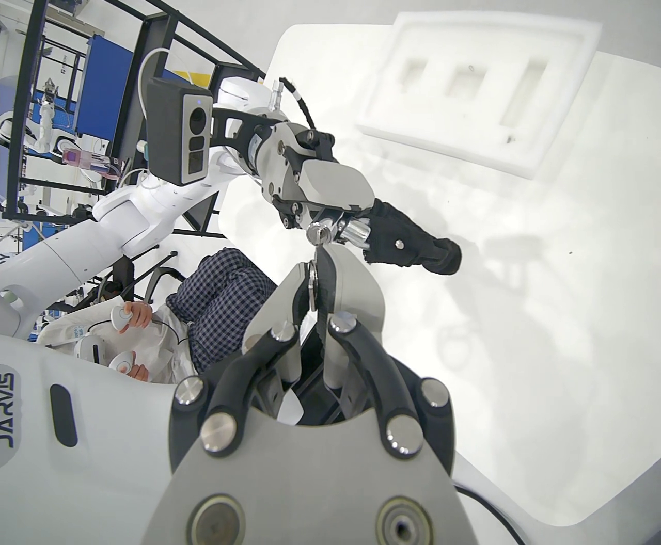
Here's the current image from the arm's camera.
Of point (198, 317) and the keyhole at pixel (318, 235), the one farther from the camera is point (198, 317).
Of point (368, 178) and point (172, 177), the one farther from the camera is point (368, 178).
Of point (290, 85) and point (96, 326), the one farther from the camera is point (96, 326).
Of point (241, 238) and point (442, 326), the one farther from the camera is point (241, 238).
In the real scene, the keyhole at pixel (318, 235) and point (241, 238) are separated by 0.591 m, point to point.
The vector from point (172, 177) to point (368, 178) has a length of 0.381 m.
